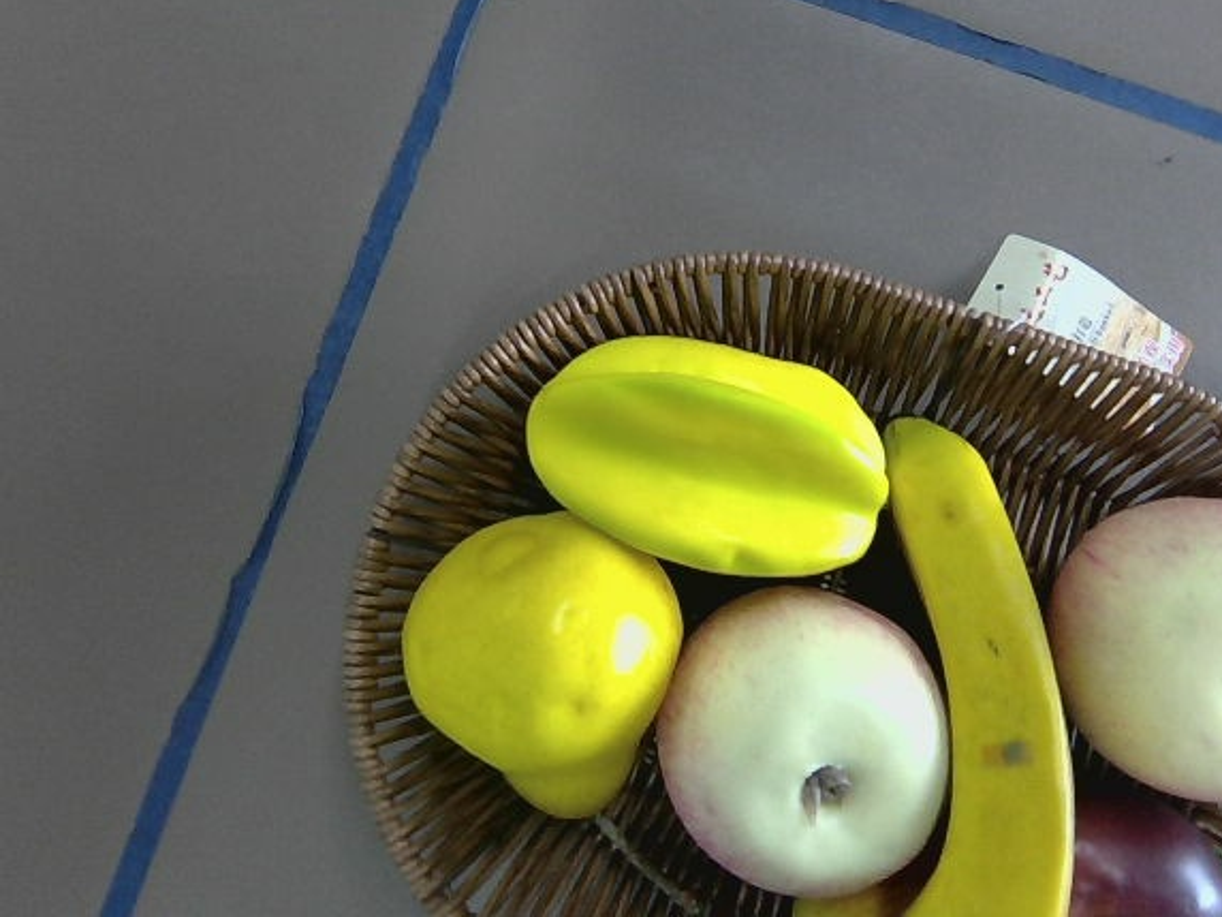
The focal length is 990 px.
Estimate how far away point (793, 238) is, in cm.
33.5
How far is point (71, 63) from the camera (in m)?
0.343
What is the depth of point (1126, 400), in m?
0.293
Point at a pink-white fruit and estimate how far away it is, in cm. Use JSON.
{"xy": [1208, 627], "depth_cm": 24.7}
